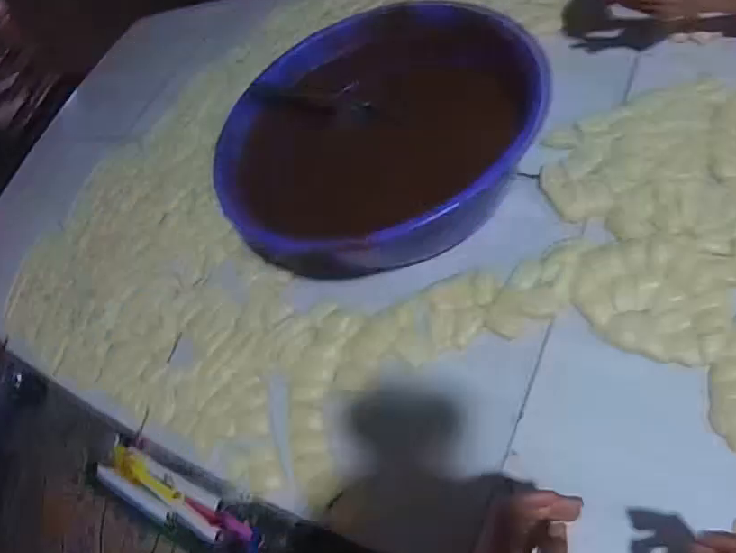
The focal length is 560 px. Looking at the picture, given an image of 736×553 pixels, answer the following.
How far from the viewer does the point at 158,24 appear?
4.602 ft

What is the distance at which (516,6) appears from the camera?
864 mm

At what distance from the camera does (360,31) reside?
2.455ft

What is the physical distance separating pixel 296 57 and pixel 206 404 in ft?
1.576

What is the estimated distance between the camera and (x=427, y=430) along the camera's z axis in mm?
580

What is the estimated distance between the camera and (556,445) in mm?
526

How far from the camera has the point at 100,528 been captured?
5.684 feet

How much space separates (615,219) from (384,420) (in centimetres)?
35.7

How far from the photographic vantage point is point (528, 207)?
66.5 centimetres

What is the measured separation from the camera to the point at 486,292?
0.625m

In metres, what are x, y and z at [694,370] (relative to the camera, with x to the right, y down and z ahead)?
(0.335, 0.089, 0.495)

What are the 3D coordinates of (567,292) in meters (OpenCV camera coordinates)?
(0.221, 0.015, 0.589)

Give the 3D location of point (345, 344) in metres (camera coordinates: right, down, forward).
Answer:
(-0.027, 0.080, 0.656)

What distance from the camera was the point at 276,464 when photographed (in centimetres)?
62.4
